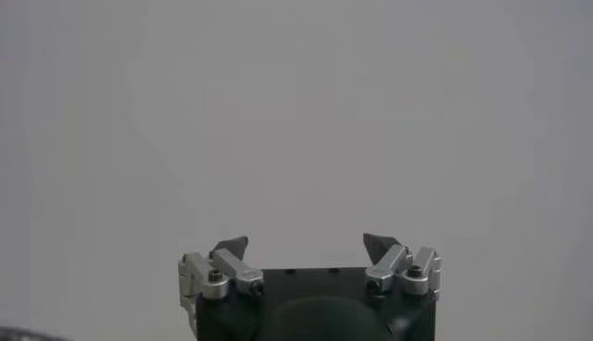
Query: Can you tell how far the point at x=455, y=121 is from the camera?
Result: About 50 centimeters.
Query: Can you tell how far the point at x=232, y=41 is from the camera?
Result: About 48 centimeters.
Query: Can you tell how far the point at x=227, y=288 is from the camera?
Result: About 15 centimeters.
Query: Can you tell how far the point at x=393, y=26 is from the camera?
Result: About 50 centimeters.
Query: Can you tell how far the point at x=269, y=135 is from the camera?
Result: About 48 centimeters.
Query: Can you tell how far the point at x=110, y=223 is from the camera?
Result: About 47 centimeters.
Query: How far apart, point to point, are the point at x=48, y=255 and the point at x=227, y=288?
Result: Just about 48 centimeters.
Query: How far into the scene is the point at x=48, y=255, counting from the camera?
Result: 47 centimeters from the camera.
